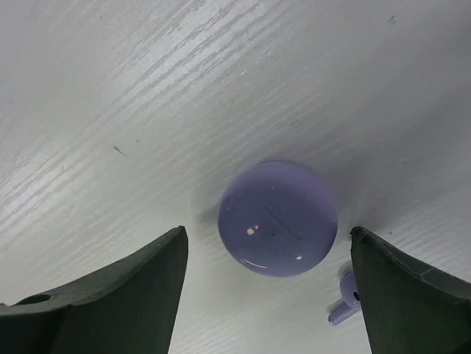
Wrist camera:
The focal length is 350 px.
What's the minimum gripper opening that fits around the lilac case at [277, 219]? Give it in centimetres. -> Looks like 4.8 cm.
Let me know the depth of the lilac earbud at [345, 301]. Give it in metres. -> Somewhere near 0.153 m.
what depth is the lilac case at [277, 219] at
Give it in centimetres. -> That's 13.3 cm.
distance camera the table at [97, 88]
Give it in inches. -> Its depth is about 5.5 in.
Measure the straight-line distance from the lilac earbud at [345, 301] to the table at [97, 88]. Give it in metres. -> approx 0.139 m
